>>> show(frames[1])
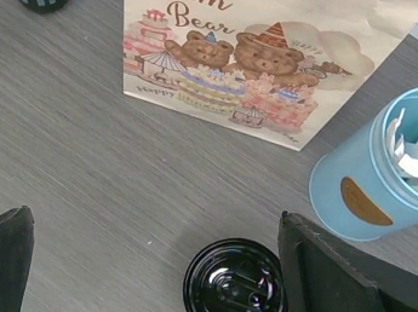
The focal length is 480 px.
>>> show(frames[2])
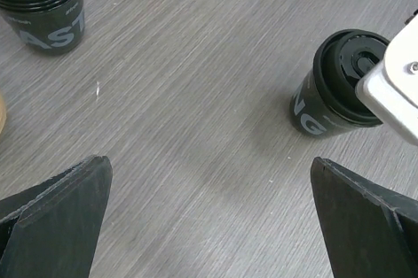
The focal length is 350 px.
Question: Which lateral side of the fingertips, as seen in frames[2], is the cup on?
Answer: right

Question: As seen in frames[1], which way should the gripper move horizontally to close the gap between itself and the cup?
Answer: right

